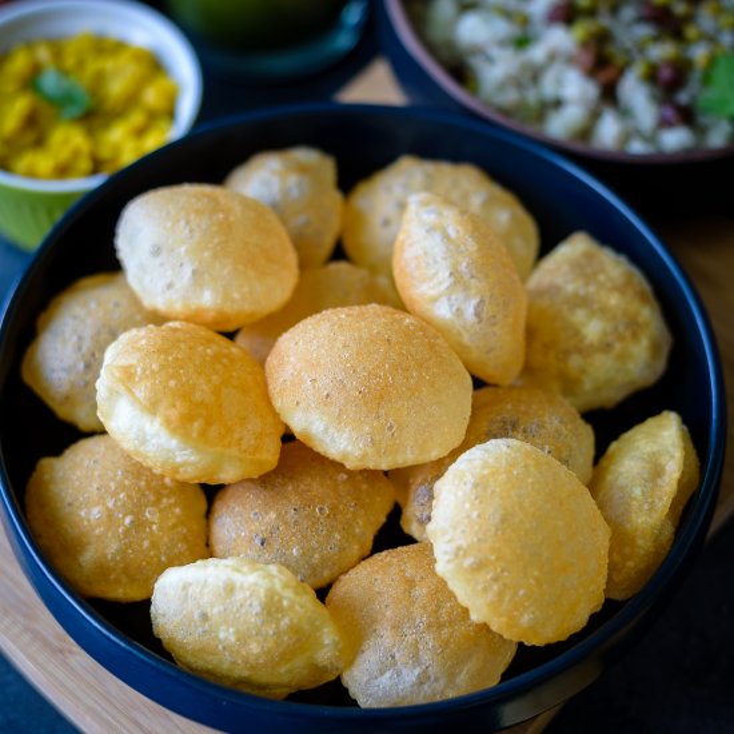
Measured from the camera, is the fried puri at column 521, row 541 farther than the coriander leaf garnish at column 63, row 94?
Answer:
No
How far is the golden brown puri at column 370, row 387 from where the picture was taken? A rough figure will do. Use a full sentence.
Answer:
The golden brown puri at column 370, row 387 appears at a camera distance of 0.42 m.
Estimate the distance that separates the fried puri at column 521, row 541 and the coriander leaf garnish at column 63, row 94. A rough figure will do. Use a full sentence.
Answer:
In the real scene, the fried puri at column 521, row 541 and the coriander leaf garnish at column 63, row 94 are separated by 0.31 m, point to point.
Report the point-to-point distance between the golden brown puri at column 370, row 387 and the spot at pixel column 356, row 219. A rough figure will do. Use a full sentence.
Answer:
A straight line from the golden brown puri at column 370, row 387 to the spot at pixel column 356, row 219 would be 0.12 m long.
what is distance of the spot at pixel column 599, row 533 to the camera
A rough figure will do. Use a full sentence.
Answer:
The camera depth at the spot at pixel column 599, row 533 is 0.41 m.
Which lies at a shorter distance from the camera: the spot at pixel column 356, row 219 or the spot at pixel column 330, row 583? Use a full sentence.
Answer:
Of the spot at pixel column 330, row 583 and the spot at pixel column 356, row 219, the one nearer the lens is the spot at pixel column 330, row 583.
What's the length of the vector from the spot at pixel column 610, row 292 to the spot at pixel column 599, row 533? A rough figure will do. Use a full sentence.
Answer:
The real-world distance between the spot at pixel column 610, row 292 and the spot at pixel column 599, row 533 is approximately 0.11 m.
